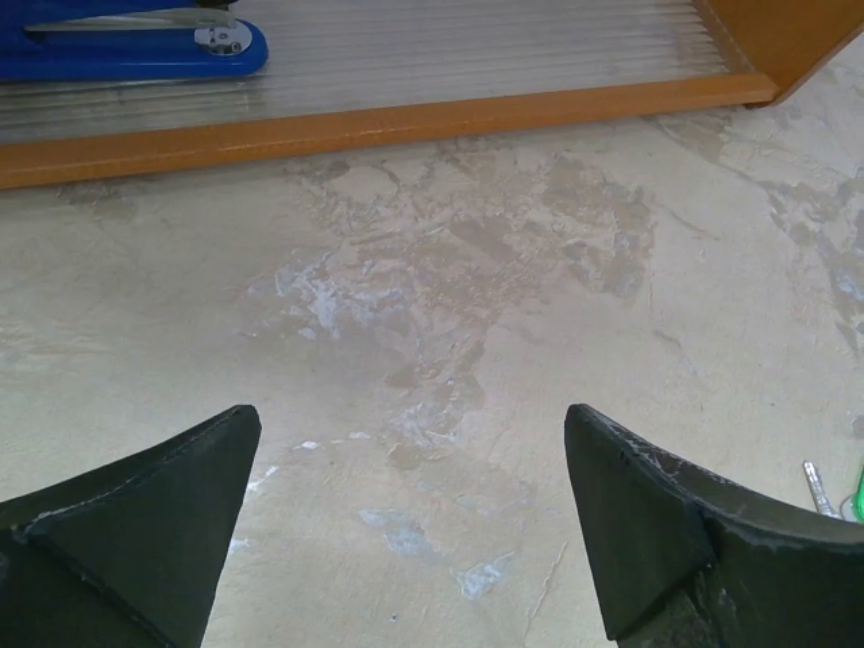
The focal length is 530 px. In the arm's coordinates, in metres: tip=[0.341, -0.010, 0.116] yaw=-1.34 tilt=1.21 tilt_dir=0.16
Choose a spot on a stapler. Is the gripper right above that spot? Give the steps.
Stapler: pixel (51, 39)
Going straight down, the gripper lands at: (377, 461)
Error right in the image: about -0.167 m
Error up in the image: about 0.190 m
Image right, in the arm's axes = (cos(yaw), sin(yaw)) = (cos(-1.34), sin(-1.34)) = (0.229, -0.973)
Image up, in the arm's axes = (-sin(yaw), cos(yaw)) = (0.973, 0.229)
Move = error right * image right + error up * image up = -0.167 * (0.229, -0.973) + 0.190 * (0.973, 0.229) = (0.147, 0.206) m
Target = tip + move = (0.341, -0.010) + (0.147, 0.206) = (0.488, 0.196) m
Distance to move = sqrt(0.147^2 + 0.206^2) = 0.253 m
Lined up (within 0.02 m)? 0.253 >= 0.02, so no
